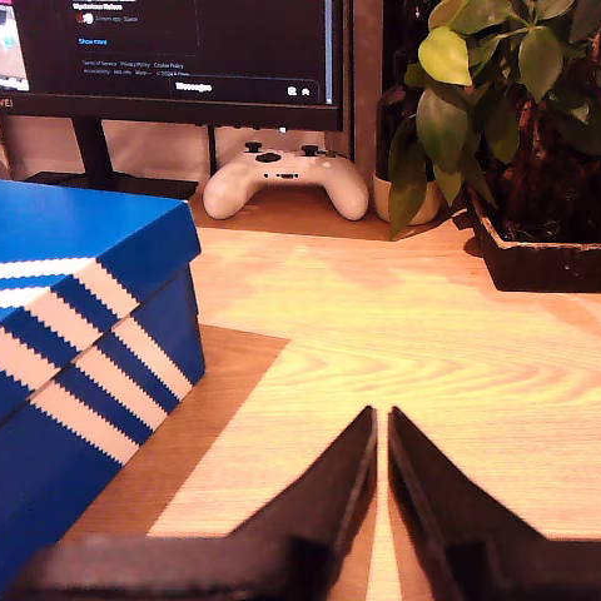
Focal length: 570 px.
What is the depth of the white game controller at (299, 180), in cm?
55.5
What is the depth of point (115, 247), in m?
0.251
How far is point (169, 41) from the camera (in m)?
0.418
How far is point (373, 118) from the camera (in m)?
0.551
